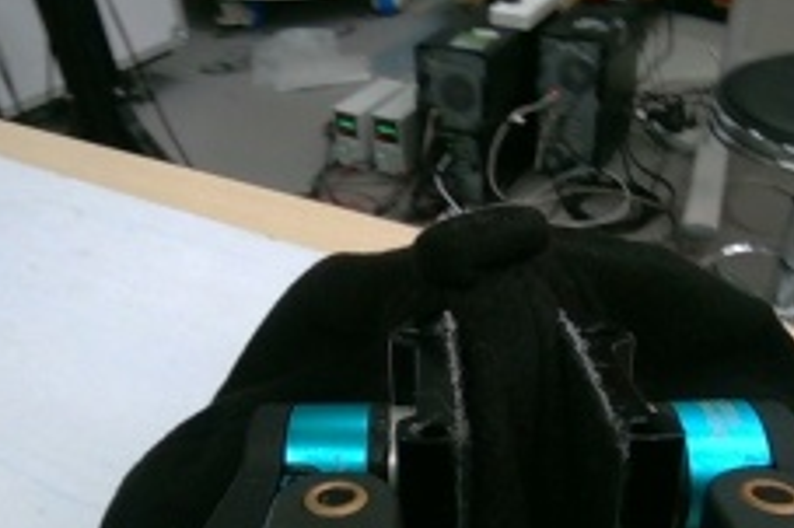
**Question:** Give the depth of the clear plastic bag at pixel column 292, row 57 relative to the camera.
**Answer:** 259.4 centimeters.

